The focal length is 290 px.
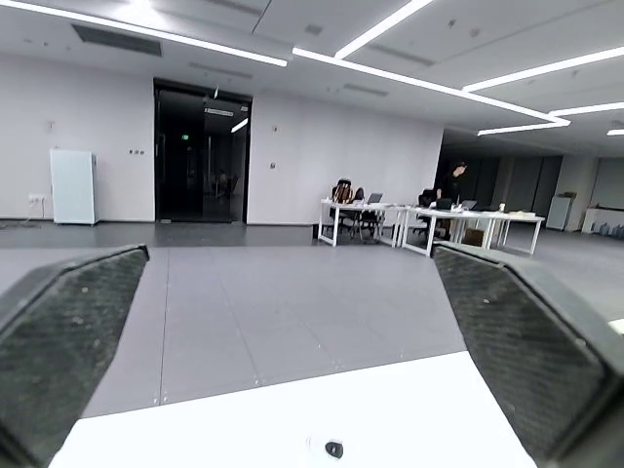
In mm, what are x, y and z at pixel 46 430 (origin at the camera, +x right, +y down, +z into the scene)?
(-50, 36, 55)

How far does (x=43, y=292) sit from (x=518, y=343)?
0.314 feet

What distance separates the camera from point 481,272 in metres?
0.073

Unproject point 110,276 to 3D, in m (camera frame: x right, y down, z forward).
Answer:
(-0.052, 0.009, 0.079)

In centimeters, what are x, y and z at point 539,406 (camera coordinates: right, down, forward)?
(4.4, 3.1, 5.6)

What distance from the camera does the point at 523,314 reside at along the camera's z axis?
0.060 meters

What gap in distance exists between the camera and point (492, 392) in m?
0.070

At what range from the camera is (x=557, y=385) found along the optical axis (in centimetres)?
5.2

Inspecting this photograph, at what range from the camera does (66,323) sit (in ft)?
0.204

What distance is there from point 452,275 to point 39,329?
98 mm

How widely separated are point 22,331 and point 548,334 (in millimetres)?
94

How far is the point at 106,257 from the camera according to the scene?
3.05 inches

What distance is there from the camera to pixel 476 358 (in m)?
0.076

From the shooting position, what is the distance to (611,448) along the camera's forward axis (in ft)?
0.144

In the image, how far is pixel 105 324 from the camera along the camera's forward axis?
0.076 metres
